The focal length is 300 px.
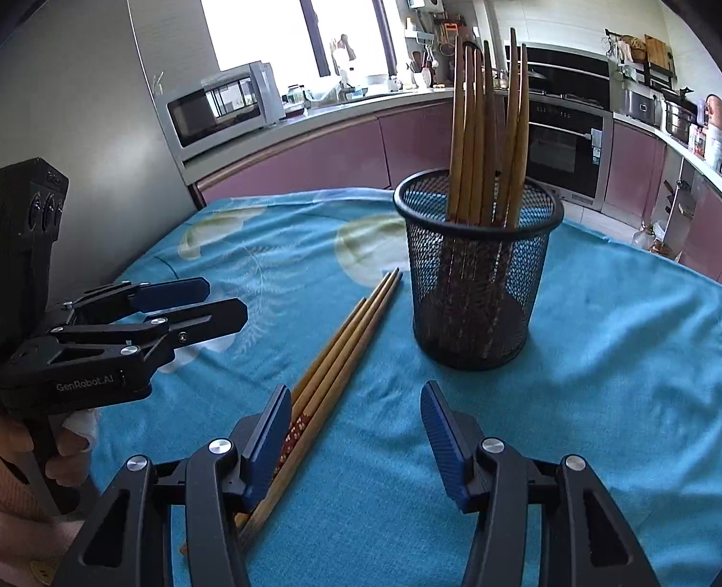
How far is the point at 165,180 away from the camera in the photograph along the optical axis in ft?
1.577

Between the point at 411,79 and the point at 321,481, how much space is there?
8.004ft

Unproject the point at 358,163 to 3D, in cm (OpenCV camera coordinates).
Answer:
(-0.8, -47.9, 101.2)

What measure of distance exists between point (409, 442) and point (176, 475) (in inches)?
4.65

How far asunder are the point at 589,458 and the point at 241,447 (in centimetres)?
17.1

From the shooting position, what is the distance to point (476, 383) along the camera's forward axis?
0.162m

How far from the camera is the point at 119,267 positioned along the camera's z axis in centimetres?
44.1

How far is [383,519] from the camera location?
0.368 feet

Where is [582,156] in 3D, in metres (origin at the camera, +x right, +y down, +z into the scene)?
(1.572, -1.013, 1.489)

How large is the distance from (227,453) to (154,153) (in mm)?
628

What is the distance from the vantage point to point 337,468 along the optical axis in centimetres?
13.8

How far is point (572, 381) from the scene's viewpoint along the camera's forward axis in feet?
0.472

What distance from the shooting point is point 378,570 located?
3.59 inches

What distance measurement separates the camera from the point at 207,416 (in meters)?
0.175

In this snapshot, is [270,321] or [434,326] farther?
[270,321]

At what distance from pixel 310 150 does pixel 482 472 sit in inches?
36.99

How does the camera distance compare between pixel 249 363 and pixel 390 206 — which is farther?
pixel 390 206

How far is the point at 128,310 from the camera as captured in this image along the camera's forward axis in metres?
0.156

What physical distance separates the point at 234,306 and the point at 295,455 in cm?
8.8

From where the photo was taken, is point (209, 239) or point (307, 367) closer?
point (307, 367)

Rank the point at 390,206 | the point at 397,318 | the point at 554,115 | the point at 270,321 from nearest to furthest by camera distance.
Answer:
1. the point at 397,318
2. the point at 270,321
3. the point at 390,206
4. the point at 554,115

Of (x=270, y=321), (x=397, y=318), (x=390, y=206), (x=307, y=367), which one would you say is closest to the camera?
(x=307, y=367)

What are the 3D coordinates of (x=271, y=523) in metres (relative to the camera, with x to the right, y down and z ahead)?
(-0.047, 0.121, 0.115)
